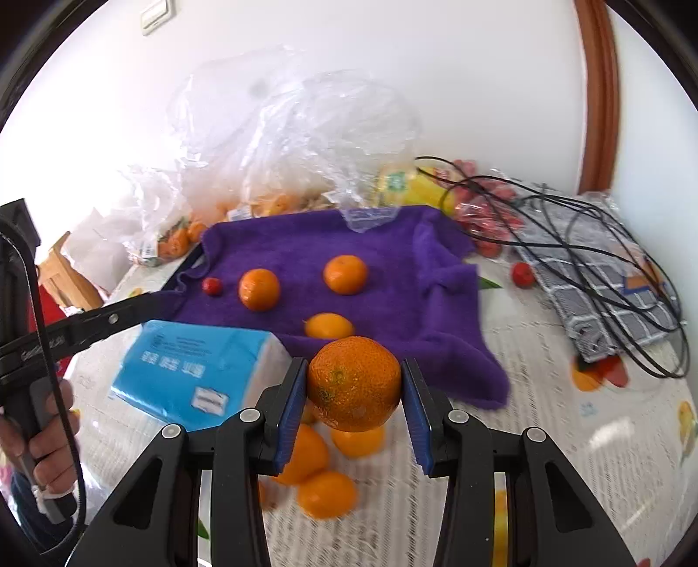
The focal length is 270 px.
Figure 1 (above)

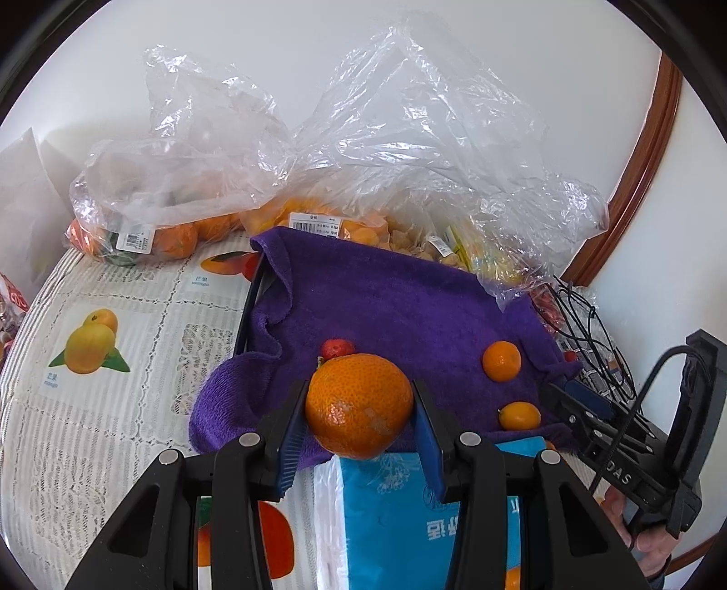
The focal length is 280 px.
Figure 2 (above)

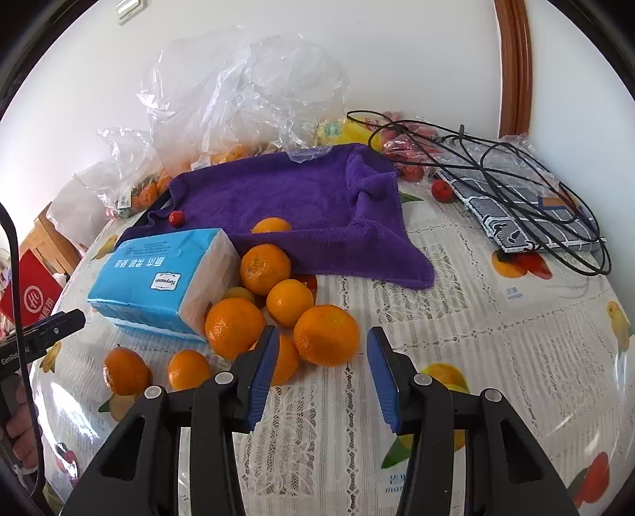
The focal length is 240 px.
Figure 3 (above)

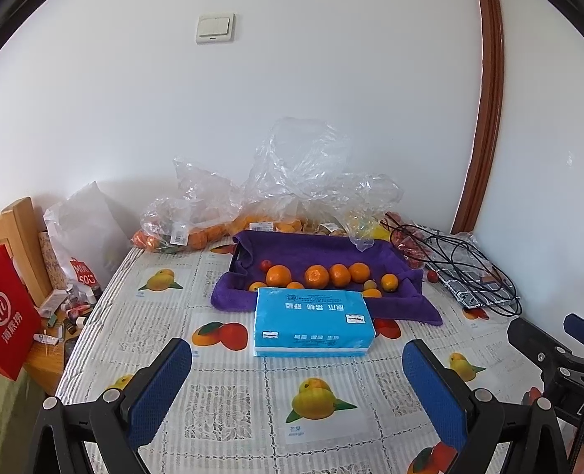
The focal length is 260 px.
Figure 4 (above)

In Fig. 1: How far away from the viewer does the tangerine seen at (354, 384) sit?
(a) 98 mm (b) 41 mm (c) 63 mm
(a) 98 mm
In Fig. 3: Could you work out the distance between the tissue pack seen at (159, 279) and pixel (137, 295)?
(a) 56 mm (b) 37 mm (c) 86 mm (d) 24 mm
(d) 24 mm
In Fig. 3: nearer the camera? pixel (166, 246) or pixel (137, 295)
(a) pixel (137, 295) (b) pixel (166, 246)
(a) pixel (137, 295)
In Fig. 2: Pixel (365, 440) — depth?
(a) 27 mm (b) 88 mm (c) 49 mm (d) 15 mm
(b) 88 mm
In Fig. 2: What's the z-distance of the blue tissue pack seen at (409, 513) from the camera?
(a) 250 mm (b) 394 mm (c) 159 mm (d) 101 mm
(d) 101 mm
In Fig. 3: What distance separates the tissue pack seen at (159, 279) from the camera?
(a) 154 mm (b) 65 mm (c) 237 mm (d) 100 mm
(a) 154 mm
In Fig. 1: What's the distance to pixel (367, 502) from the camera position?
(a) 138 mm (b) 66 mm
(a) 138 mm
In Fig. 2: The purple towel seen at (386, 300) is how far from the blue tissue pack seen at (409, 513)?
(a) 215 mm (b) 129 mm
(a) 215 mm
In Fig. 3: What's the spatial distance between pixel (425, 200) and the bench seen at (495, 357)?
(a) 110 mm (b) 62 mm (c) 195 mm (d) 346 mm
(c) 195 mm
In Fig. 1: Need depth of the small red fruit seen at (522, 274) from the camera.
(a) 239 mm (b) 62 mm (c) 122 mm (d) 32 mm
(a) 239 mm
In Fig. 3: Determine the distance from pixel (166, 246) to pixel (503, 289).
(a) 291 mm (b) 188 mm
(a) 291 mm
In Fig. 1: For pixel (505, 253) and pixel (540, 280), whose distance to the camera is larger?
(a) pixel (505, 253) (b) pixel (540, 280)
(a) pixel (505, 253)
